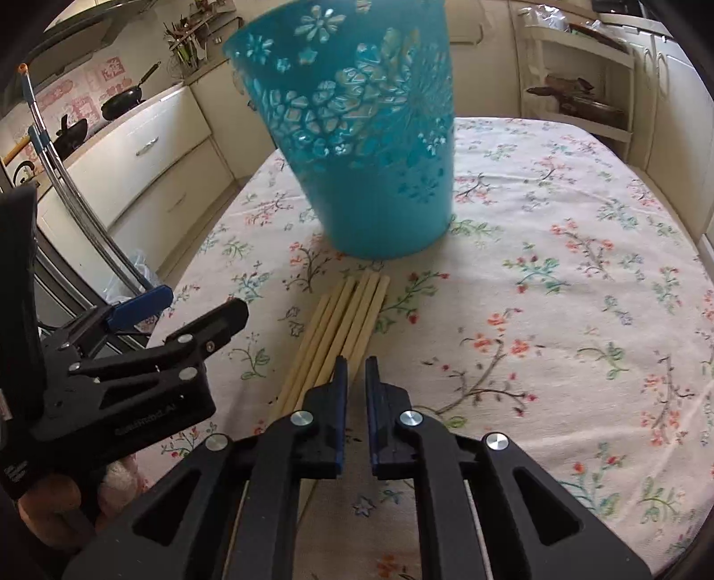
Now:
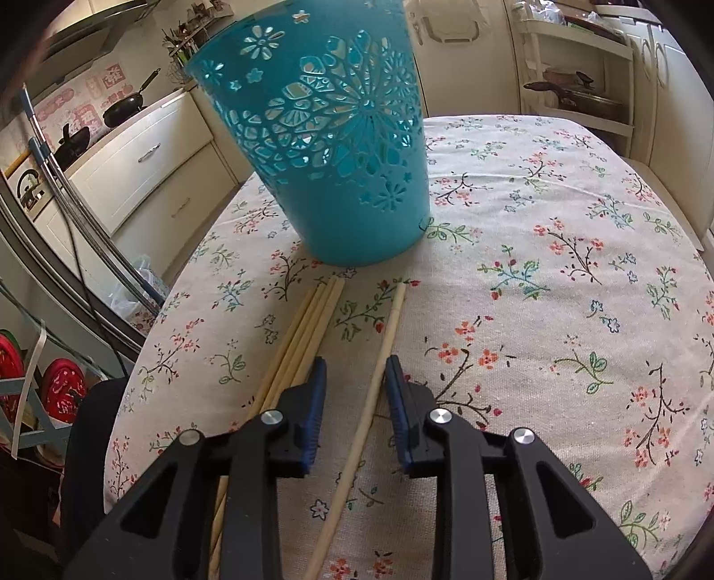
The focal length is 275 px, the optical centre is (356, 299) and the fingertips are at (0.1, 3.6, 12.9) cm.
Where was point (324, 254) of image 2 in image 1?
[349, 246]
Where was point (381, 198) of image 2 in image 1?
[415, 191]
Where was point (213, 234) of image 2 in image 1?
[223, 225]
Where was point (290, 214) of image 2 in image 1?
[319, 204]
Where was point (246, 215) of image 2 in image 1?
[258, 207]
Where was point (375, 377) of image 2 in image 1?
[414, 368]
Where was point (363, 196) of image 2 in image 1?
[399, 188]
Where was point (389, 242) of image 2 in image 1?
[416, 237]
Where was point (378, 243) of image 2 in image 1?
[406, 237]
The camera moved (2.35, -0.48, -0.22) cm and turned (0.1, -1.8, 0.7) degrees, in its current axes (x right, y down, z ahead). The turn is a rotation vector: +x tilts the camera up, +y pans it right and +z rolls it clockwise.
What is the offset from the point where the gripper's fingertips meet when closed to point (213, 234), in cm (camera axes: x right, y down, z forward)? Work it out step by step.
Same point in image 1: (223, 225)
Lens distortion: too large to triangulate
Estimated depth ≈ 28.1 cm
Right of the camera ≈ -16.4 cm
Down from the camera ≈ -7.5 cm
From the fingertips = (right, down, depth) - fingertips = (-16.4, -7.5, 28.1) - (0.1, 3.6, 12.9) = (-16.5, -11.1, 15.2) cm
If I closed now, would that point be between the fingertips? no
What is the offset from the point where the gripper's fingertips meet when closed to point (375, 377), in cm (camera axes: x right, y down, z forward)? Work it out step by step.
Same point in image 1: (414, 368)
Lens distortion: small
Without the rotation = (414, 368) rotated by (-0.1, 1.8, -0.7) degrees = (424, 368)
Disparity in x = 424 - 375 = 49 px
Pixels from centre = 424 - 356 = 68 px
Depth = (focal length * move right - pixels from centre * move ahead) / disparity = (275 * 2.35 - 68 * (-0.22)) / 49 = (646.25 - (-14.96)) / 49 = 661.21 / 49 = 13.5 cm
Right of the camera ≈ 1.0 cm
Down from the camera ≈ 4.0 cm
From the fingertips = (right, down, depth) - fingertips = (1.0, 4.0, 13.5) - (0.1, 3.6, 12.9) = (0.9, 0.4, 0.6) cm
If I closed now, would that point be between the fingertips? yes
